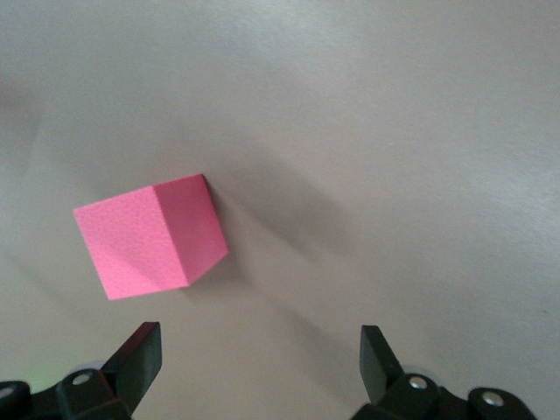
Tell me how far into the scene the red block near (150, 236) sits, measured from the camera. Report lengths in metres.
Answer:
0.189
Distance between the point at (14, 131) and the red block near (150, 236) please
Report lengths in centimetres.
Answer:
18.2
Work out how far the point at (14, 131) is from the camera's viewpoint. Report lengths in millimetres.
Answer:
271
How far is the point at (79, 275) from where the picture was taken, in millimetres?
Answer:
289
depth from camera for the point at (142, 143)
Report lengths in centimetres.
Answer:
24.4
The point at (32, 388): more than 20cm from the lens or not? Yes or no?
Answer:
Yes
